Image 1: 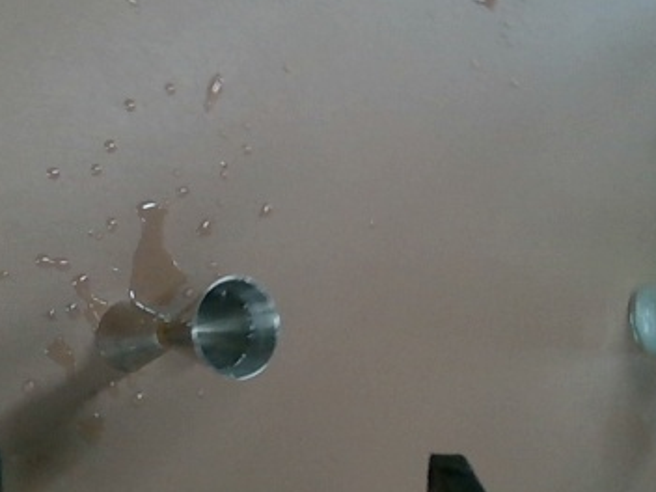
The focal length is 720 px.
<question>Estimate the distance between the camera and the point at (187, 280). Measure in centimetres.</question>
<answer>45.5</answer>
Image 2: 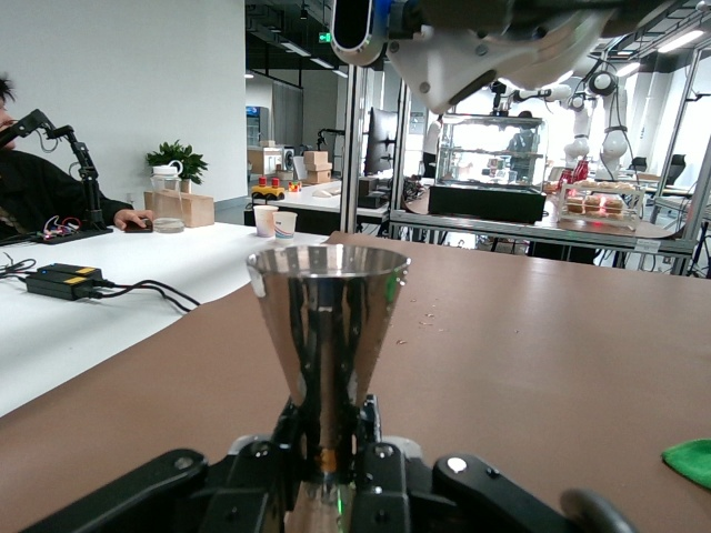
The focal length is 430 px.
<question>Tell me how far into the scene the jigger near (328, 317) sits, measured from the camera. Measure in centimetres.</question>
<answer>10.6</answer>
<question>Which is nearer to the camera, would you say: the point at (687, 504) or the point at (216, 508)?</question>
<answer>point at (216, 508)</answer>
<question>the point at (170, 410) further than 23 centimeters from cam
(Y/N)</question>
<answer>Y</answer>
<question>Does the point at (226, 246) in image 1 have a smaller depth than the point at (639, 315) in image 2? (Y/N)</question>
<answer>Y</answer>
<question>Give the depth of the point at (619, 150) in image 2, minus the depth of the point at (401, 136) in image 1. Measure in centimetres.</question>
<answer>149.8</answer>
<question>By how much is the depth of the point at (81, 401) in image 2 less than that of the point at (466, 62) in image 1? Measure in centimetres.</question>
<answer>22.0</answer>
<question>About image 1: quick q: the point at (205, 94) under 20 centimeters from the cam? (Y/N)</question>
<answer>N</answer>
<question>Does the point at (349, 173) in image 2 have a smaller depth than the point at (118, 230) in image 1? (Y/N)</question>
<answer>N</answer>
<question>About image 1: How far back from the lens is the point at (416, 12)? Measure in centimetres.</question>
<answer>64.1</answer>
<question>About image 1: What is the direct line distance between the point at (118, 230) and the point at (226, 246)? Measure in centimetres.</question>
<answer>7.8</answer>
